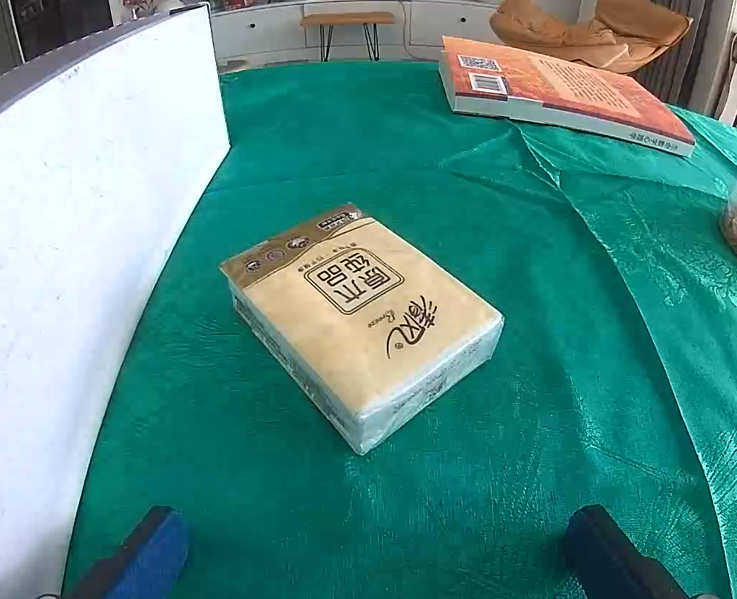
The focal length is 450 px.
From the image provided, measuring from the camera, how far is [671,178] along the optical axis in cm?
25.7

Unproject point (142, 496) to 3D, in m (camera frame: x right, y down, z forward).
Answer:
(-0.066, 0.054, 0.107)

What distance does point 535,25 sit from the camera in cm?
162.8

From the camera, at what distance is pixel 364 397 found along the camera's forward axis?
10.4cm

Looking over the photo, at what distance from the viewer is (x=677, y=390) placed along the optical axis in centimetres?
13.1

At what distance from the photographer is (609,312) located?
6.22 inches

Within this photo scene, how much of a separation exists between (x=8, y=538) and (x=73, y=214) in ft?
0.307

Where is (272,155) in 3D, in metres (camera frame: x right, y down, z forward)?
(-0.057, -0.088, 0.254)

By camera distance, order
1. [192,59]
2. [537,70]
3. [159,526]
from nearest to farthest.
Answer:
1. [159,526]
2. [192,59]
3. [537,70]

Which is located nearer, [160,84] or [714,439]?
[714,439]

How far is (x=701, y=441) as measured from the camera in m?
0.116

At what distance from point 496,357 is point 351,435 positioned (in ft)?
0.190

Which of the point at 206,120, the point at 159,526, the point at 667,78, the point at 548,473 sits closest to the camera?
the point at 159,526

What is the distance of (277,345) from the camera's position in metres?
0.130

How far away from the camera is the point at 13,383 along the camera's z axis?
85 millimetres

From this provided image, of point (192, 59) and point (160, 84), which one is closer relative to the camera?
point (160, 84)

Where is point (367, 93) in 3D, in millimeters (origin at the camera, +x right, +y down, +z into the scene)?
(-1, -170, 337)

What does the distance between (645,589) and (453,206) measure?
178 mm

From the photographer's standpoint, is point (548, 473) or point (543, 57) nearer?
point (548, 473)

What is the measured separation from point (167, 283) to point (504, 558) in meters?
0.159

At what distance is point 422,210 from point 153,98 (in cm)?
13.1

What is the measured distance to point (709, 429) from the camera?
11.9cm

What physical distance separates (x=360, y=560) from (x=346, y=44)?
2.669m
